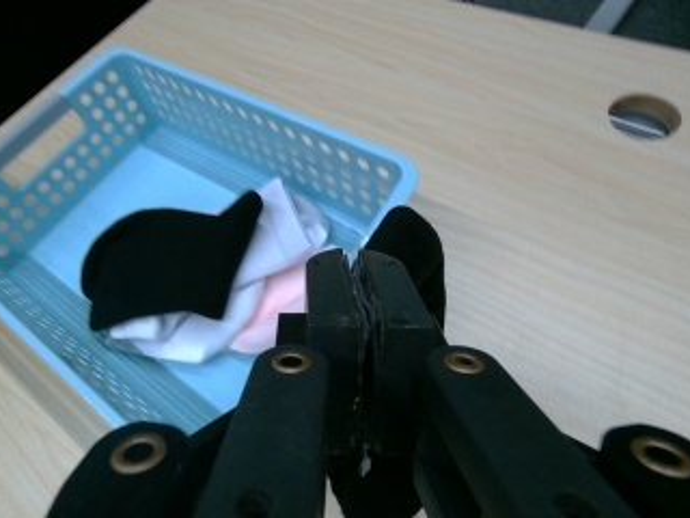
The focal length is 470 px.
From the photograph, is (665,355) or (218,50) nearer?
(665,355)

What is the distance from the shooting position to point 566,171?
1.197 feet

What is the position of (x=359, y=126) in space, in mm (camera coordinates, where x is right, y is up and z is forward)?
(12, 116, 412)

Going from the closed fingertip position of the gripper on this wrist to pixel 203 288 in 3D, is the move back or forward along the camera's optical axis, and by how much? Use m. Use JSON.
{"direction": "forward", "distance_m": 0.191}

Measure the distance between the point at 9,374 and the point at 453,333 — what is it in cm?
32.2

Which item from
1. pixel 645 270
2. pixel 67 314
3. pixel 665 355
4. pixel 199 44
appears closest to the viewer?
pixel 665 355

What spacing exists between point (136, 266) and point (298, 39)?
297mm

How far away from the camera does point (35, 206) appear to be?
36.8 centimetres

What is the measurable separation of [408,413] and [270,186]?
285mm

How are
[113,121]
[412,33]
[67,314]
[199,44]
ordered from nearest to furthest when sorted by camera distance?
1. [67,314]
2. [113,121]
3. [412,33]
4. [199,44]

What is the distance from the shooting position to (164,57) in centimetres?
49.8

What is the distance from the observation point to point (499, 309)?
0.32m

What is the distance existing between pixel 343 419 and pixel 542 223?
0.30m

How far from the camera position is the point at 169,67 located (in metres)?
0.35

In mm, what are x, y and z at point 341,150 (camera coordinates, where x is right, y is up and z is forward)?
(-3, 70, 301)

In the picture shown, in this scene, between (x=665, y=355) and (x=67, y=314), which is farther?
(x=67, y=314)

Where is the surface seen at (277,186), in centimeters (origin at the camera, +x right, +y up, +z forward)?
(-5.0, 5.3, 34.3)

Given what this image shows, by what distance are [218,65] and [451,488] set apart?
0.49 m

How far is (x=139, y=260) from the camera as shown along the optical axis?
0.33 m

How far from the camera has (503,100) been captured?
407mm

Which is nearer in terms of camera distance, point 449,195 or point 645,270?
point 645,270

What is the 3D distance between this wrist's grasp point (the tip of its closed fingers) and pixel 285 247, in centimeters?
21.5

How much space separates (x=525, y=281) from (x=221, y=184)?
0.816 ft

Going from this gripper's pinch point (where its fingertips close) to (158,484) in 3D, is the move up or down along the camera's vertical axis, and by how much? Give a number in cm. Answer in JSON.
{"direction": "down", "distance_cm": 1.9}

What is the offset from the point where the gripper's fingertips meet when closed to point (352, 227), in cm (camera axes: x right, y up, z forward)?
(0.5, 3.0, 24.4)

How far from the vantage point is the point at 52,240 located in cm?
38.2

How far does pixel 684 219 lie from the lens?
1.100 feet
